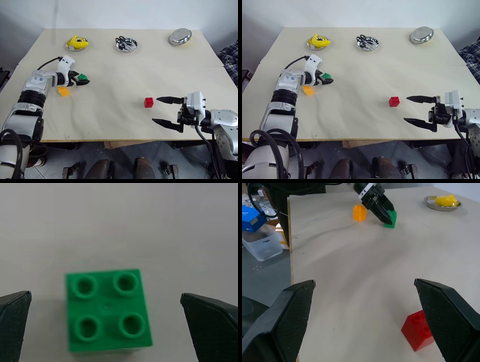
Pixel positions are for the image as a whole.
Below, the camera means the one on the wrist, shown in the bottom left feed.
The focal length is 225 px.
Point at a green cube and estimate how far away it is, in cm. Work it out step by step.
Location: (107, 311)
Endpoints: (104, 271), (110, 350)
Apparent size = sqrt((110 - 104)^2 + (350 - 271)^2) = 79 px
Real size ≈ 3.6 cm
Depth = focal length * real size / apparent size = 225 * 3.6 / 79 = 10.3 cm
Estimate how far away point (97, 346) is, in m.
0.094
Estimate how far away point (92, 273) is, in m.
0.106
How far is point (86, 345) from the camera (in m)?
0.094
